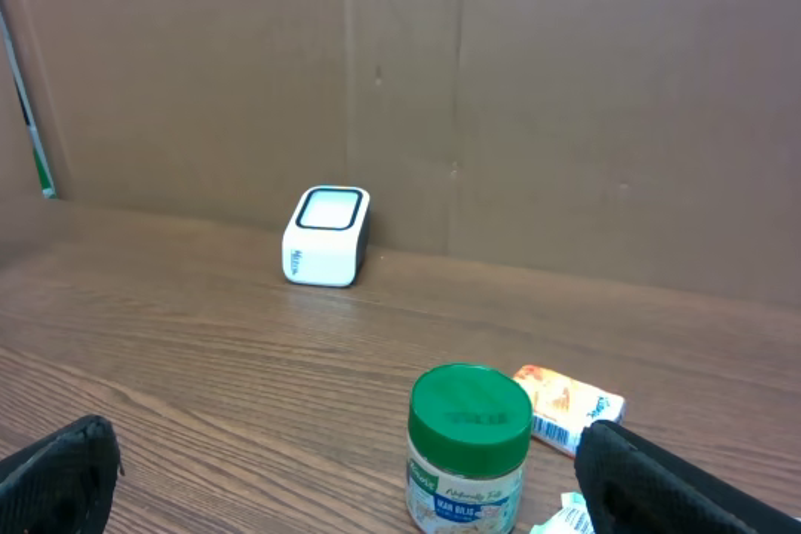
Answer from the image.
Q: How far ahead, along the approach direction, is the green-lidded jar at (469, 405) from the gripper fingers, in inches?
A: 5.2
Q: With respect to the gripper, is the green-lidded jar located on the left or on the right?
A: right
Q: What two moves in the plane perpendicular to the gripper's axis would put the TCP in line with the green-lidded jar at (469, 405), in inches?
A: 2.5 right; 4.1 down
